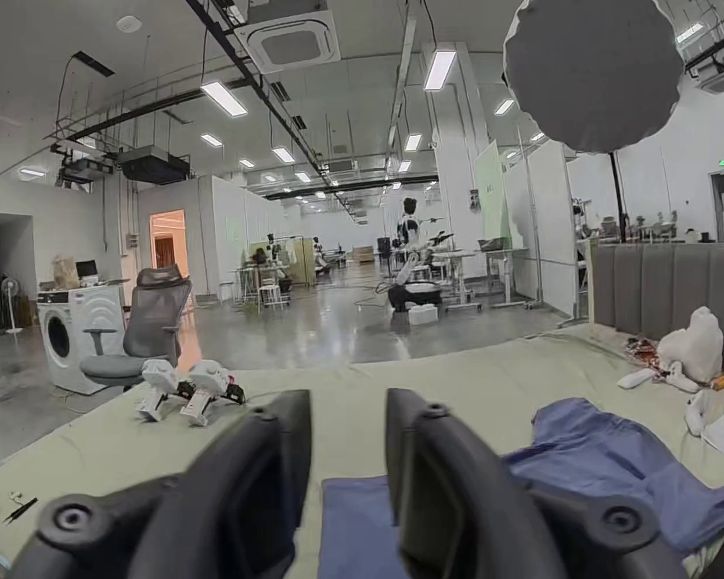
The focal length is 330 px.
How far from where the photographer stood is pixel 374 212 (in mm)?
8004

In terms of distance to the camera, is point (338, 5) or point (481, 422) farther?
point (338, 5)

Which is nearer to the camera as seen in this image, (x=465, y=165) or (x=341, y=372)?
(x=341, y=372)

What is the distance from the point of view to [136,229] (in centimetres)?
663.3

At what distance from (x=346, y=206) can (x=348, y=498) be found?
755.0 centimetres

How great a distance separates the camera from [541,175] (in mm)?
3043

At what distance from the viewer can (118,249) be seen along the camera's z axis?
20.262ft

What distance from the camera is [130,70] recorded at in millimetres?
4519

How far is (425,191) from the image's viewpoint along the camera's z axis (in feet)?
25.12

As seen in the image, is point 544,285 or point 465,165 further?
point 465,165

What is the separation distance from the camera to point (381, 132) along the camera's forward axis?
7.88m

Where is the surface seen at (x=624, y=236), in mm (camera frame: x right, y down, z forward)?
(1414, -234, 1394)

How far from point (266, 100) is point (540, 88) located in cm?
491.6

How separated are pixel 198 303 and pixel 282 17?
235.19 inches

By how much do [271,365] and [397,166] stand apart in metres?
6.27

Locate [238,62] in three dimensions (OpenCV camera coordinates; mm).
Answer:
(-1656, -3018, 3482)

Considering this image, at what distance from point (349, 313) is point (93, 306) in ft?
11.40

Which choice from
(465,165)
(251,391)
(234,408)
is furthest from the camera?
(465,165)

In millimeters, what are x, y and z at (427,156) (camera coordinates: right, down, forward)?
(1630, -3197, 7472)

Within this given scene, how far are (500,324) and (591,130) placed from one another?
8.028 ft

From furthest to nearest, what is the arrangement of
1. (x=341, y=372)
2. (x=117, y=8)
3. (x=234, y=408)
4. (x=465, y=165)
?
(x=465, y=165), (x=117, y=8), (x=341, y=372), (x=234, y=408)

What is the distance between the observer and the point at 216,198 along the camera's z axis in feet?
22.23

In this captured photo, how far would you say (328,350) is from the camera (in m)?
3.21
